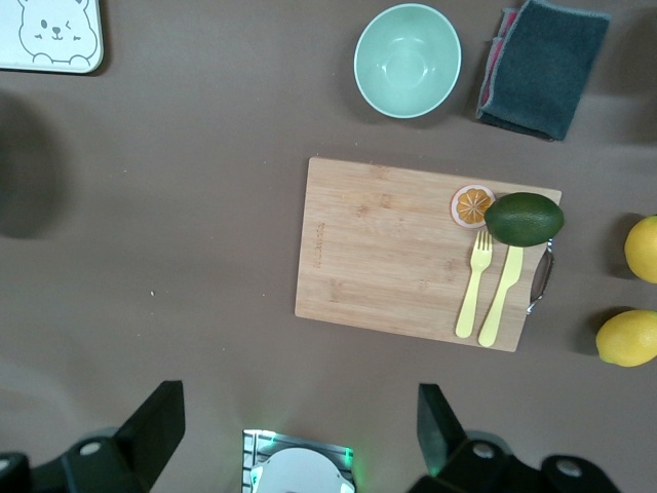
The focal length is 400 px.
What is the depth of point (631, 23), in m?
0.452
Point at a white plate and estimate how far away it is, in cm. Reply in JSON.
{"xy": [46, 35], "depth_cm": 54.6}
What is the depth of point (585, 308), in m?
0.552
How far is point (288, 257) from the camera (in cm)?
59.3
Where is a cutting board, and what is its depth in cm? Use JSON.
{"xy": [384, 259], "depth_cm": 55.8}
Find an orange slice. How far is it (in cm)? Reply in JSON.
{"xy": [473, 199], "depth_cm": 51.3}
